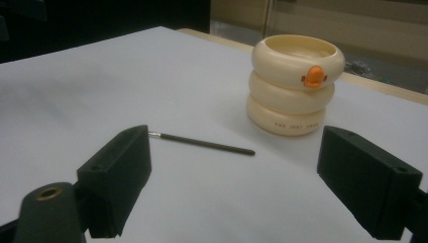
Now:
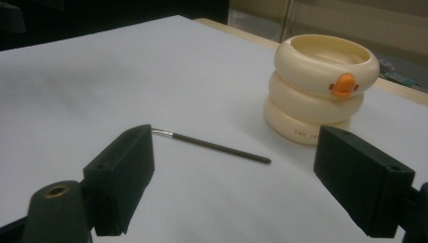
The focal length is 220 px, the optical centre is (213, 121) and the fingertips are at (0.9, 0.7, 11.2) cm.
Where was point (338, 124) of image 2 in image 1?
[315, 113]
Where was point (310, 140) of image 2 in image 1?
[290, 131]
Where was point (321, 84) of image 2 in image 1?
[294, 77]
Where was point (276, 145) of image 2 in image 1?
[258, 138]
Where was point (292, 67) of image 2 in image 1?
[267, 63]
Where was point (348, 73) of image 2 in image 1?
[317, 65]
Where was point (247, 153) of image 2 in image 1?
[232, 147]
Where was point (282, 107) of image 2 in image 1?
[262, 103]
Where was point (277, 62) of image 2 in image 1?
[254, 61]
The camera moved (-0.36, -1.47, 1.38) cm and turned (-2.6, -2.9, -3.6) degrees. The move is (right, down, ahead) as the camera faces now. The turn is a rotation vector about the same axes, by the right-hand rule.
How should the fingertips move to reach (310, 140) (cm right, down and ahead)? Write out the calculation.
Same point in image 1: (290, 131)
Lens distortion: small
Corrected for the turn = (290, 131) rotated by (2.6, 2.9, 3.6) degrees = (302, 126)
Parallax in y = 126 - 140 = -14 px
Pixels from centre = 126 - 121 = 5 px
Depth = (focal length × move down - pixels from centre × move ahead) / parallax = (220 × (-1.47) - 5 × 1.38) / (-14) = (-323.4 - 6.9) / (-14) = -330.3 / (-14) = 23.6 cm
Right of the camera = (x - centre x) × depth / focal length = (310 - 213) × 23.6 / 220 = 10.4 cm
Down from the camera = (y - centre y) × depth / focal length = (140 - 121) × 23.6 / 220 = 2.0 cm
Offset = (right, down, depth) - fingertips = (10.4, 2.0, 23.6) - (0.9, 0.7, 11.2) = (9.5, 1.3, 12.4) cm
Between the fingers? no
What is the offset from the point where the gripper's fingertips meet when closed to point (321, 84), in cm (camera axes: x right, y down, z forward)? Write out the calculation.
Same point in image 1: (294, 77)
Lens distortion: small
Corrected for the turn = (294, 77) rotated by (2.6, 2.9, 3.6) degrees = (311, 71)
Parallax in y = 71 - 84 = -13 px
Pixels from centre = 71 - 121 = -50 px
Depth = (focal length × move down - pixels from centre × move ahead) / parallax = (220 × (-1.47) - (-50) × 1.38) / (-13) = (-323.4 - (-69)) / (-13) = -254.4 / (-13) = 19.6 cm
Right of the camera = (x - centre x) × depth / focal length = (321 - 213) × 19.6 / 220 = 9.6 cm
Down from the camera = (y - centre y) × depth / focal length = (84 - 121) × 19.6 / 220 = -3.3 cm
Offset = (right, down, depth) - fingertips = (9.6, -3.3, 19.6) - (0.9, 0.7, 11.2) = (8.7, -4.0, 8.4) cm
Between the fingers? no
